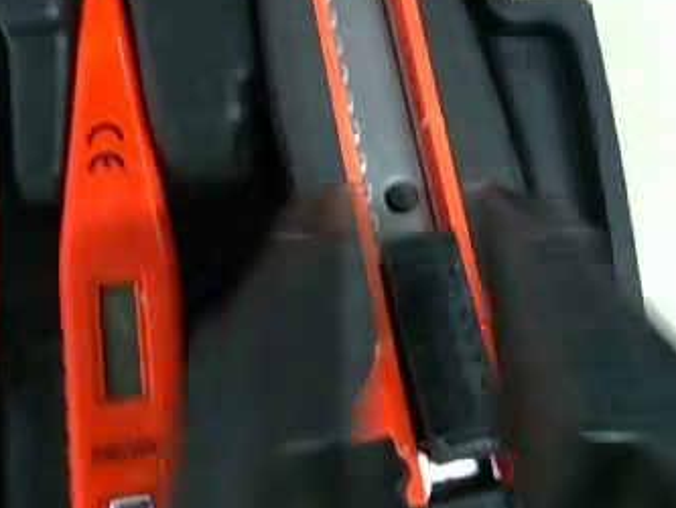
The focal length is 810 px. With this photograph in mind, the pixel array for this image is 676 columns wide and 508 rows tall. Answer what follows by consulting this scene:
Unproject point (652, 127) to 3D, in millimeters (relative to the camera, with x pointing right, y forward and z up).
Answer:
(61, 153, 25)

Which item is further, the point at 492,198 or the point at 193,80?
the point at 193,80

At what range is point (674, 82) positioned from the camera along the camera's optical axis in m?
0.15

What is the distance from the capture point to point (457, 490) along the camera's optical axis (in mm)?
116

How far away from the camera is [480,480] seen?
0.12m

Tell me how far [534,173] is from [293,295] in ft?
0.21

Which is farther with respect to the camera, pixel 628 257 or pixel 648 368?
pixel 628 257

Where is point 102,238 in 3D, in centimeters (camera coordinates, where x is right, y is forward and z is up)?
(-3.6, 12.3, 0.3)

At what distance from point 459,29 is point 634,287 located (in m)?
0.05

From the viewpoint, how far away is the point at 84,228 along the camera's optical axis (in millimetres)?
123

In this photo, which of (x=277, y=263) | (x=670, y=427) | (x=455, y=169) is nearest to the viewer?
(x=670, y=427)

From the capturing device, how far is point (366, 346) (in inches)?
2.98

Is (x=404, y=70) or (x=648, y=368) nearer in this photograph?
(x=648, y=368)

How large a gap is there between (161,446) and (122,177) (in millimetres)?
41

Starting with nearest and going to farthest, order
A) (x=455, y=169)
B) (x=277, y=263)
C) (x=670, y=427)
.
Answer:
(x=670, y=427) → (x=277, y=263) → (x=455, y=169)

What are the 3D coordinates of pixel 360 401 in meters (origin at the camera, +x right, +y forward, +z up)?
(0.002, 0.069, -0.012)

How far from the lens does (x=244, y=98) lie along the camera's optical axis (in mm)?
131

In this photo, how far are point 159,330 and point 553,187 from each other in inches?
2.58

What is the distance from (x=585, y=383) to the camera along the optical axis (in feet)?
0.23

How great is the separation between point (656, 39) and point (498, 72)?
46mm

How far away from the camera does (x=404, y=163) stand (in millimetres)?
118

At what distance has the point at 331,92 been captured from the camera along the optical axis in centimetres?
12.0
